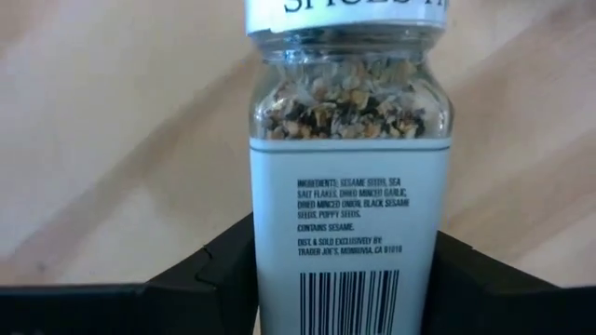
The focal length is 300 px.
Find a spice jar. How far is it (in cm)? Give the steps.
Position in the image: (350, 111)
Endpoints: (251, 167), (446, 167)
Apparent size = 446 - 251 = 195 px
True size: about 4.1 cm
Depth = focal length * true size / apparent size = 300 * 4.1 / 195 = 6.3 cm
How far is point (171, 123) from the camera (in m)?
0.099
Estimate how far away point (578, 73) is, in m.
0.100
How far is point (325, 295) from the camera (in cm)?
6.9
